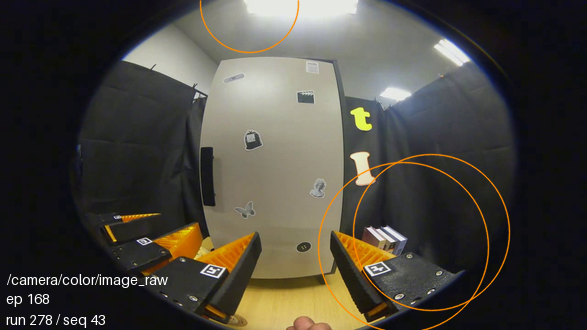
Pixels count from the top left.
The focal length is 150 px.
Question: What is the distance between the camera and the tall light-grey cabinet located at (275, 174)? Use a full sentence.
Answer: The distance from the camera to the tall light-grey cabinet located at (275, 174) is 22.7 cm.

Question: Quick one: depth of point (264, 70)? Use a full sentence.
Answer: The distance between the camera and point (264, 70) comes out to 21.7 cm.

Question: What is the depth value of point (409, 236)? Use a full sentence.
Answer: The camera is separated from point (409, 236) by 62.8 cm.

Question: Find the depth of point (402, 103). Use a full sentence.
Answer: Along the camera's viewing axis, point (402, 103) is 78.1 cm out.

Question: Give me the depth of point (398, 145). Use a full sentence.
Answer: The camera depth at point (398, 145) is 79.5 cm.

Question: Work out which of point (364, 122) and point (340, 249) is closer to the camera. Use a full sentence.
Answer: In the depth comparison of point (364, 122) and point (340, 249), the closer one is point (340, 249).

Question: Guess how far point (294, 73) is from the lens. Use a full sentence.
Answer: Point (294, 73) sits 22.5 cm from the camera.

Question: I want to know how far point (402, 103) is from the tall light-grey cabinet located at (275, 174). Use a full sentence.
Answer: In the real scene, point (402, 103) and the tall light-grey cabinet located at (275, 174) are separated by 116.5 cm, point to point.

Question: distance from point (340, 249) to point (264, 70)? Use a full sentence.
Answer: Taking depth into account, point (340, 249) and point (264, 70) are 32.6 cm apart.

